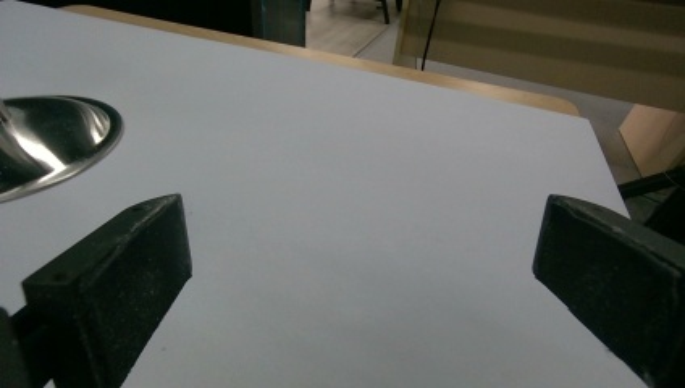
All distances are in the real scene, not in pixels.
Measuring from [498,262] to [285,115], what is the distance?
0.698 ft

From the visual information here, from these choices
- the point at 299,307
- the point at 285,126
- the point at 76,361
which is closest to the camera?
the point at 76,361

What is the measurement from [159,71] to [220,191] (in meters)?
0.22

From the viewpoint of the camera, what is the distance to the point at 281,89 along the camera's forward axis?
357 millimetres

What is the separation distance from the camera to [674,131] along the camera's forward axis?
1455 millimetres

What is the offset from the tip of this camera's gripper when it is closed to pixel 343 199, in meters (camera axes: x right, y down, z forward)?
(-0.008, -0.003, 0.121)

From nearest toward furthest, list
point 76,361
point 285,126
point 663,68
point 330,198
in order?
1. point 76,361
2. point 330,198
3. point 285,126
4. point 663,68

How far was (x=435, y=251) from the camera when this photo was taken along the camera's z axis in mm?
204

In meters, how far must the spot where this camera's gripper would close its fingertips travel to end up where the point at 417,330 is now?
0.08

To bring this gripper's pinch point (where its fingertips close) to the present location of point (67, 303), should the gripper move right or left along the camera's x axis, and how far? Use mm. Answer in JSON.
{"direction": "left", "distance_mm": 52}

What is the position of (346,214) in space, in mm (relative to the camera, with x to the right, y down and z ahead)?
(3, 13, 223)

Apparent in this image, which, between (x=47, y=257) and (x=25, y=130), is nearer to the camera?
(x=47, y=257)

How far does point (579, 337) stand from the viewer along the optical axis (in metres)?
0.17

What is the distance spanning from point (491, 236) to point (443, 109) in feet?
0.56

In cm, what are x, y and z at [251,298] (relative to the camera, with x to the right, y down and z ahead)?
(-4.5, 5.2, 17.3)

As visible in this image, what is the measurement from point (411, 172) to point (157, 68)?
304 mm

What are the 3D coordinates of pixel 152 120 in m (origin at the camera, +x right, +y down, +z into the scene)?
(-0.160, -0.062, 0.296)

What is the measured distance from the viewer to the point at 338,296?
17.7cm

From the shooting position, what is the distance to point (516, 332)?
0.552ft

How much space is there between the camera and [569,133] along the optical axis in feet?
1.07

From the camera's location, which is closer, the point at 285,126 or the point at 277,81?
the point at 285,126

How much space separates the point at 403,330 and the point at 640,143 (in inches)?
82.33

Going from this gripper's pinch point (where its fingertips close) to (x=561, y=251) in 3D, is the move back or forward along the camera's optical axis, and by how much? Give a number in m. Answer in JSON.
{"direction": "back", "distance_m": 0.029}

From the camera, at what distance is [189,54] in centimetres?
41.8

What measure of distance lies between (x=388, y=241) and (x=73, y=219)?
0.611 feet

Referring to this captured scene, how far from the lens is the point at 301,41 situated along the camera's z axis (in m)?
2.14
